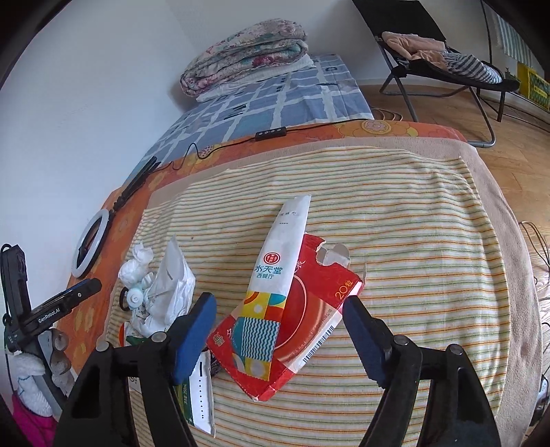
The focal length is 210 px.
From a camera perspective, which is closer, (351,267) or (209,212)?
(351,267)

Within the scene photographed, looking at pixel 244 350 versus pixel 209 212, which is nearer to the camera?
pixel 244 350

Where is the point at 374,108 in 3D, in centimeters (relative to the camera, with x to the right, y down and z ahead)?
(57.3, -76.8, 97.1)

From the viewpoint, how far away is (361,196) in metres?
0.24

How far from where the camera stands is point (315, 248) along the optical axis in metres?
0.20

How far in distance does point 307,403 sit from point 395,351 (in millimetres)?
131

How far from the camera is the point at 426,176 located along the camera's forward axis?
21.8cm

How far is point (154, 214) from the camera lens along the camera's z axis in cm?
38.2

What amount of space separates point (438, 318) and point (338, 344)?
99 millimetres

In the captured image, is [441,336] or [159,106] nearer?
[441,336]

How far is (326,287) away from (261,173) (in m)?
0.21

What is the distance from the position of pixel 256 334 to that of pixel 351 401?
10.5 cm

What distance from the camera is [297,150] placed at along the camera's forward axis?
12.54 inches

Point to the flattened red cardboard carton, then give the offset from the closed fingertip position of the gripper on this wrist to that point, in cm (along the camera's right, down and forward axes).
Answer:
[305,319], offset (2.2, 2.9, 3.2)

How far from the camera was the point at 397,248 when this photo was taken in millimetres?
191

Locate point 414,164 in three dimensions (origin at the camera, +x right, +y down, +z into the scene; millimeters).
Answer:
(188, -103, 232)

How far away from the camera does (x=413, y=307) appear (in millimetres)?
158

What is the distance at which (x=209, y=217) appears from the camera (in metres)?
0.31
